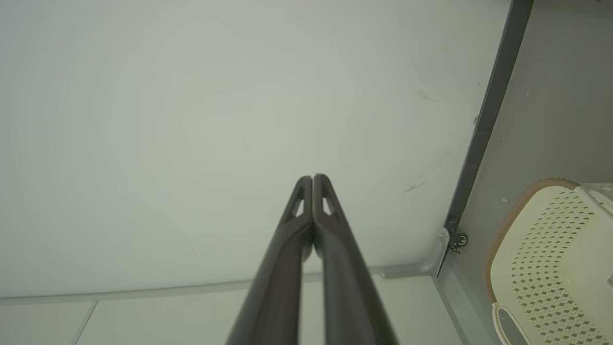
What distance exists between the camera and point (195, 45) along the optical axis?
18.44 inches

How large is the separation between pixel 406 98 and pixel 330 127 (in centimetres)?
17.4

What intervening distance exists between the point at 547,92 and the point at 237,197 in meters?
0.697

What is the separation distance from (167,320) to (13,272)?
1.799ft

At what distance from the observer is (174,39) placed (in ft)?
1.506

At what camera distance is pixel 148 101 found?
51.8 cm

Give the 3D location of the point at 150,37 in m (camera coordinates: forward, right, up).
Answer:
(0.453, -0.280, 0.243)

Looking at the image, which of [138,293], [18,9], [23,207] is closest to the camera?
[18,9]

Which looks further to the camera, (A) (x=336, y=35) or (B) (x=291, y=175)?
(B) (x=291, y=175)

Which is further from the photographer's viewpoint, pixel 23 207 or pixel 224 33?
pixel 23 207

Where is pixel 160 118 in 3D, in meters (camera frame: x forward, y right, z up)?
(0.542, -0.310, 0.115)

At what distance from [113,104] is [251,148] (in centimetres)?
29.6

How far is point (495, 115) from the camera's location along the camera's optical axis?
603mm

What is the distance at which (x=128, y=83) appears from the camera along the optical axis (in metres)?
0.493

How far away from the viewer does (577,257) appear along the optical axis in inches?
17.32

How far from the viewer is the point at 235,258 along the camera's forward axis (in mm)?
821

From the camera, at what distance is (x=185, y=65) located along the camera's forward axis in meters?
0.486
